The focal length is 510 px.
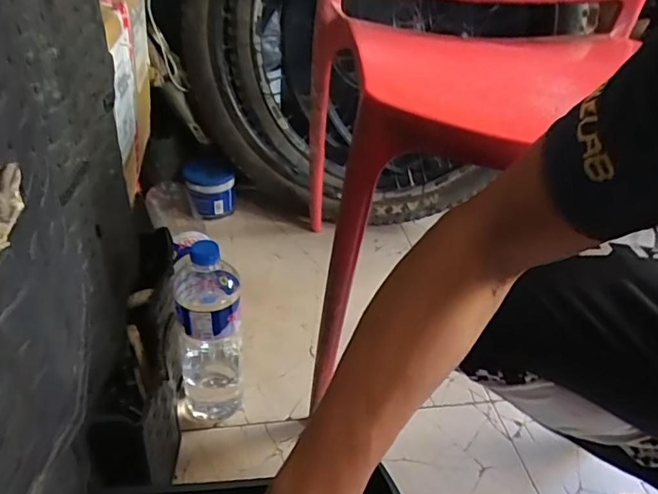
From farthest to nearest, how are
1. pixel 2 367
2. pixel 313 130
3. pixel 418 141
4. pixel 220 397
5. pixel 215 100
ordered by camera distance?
pixel 215 100 > pixel 313 130 > pixel 220 397 > pixel 418 141 > pixel 2 367

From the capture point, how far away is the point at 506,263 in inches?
13.96

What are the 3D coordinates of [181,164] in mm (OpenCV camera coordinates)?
(-300, -168, 1032)

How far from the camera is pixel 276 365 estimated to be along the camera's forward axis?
755 mm

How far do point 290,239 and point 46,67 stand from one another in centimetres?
71.8

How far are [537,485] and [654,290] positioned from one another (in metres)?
0.335

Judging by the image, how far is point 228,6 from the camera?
3.025 ft

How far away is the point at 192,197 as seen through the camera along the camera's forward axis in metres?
1.009

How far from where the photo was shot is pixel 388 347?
35.0cm

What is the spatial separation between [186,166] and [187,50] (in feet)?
0.762

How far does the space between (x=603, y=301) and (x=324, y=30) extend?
52.4 centimetres

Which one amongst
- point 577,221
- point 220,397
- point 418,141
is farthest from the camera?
point 220,397

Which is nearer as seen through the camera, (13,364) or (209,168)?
(13,364)

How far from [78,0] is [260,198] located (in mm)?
713

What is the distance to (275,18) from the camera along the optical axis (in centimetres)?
102.1

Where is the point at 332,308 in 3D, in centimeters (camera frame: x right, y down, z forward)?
(0.3, 6.6, 54.6)

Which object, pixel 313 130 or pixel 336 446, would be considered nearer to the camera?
pixel 336 446

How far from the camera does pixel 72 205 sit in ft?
1.210

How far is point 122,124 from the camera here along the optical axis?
0.677 metres

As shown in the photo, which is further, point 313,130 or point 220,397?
point 313,130

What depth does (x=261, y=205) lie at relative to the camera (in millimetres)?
1105

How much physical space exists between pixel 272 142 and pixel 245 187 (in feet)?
0.552

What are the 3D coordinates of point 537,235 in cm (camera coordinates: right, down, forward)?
(13.7, -0.7, 34.5)
